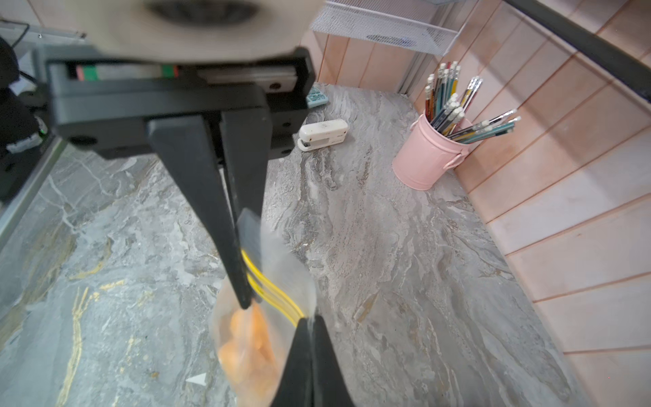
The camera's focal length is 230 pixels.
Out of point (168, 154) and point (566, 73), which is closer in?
Point (168, 154).
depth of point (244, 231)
Approximately 9.9 cm.
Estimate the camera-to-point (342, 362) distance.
Approximately 25.7 cm.
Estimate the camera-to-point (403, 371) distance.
Approximately 27.2 cm.
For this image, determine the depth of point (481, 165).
Approximately 48.4 cm.
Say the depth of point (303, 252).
Approximately 33.0 cm.
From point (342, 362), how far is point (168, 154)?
Approximately 27.1 cm.
